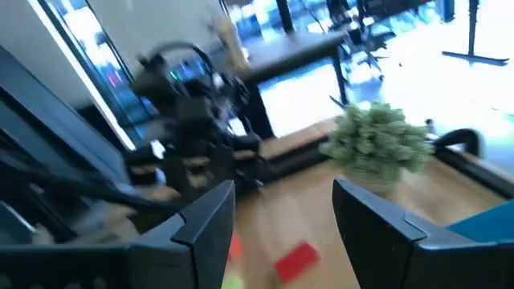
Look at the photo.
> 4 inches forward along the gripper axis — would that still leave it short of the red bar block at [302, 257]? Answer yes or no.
yes
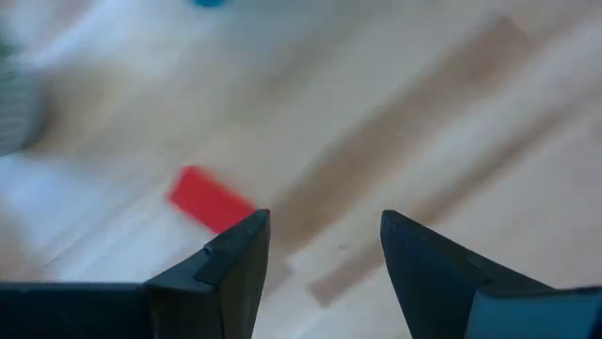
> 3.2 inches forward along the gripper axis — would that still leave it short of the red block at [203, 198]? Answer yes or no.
yes
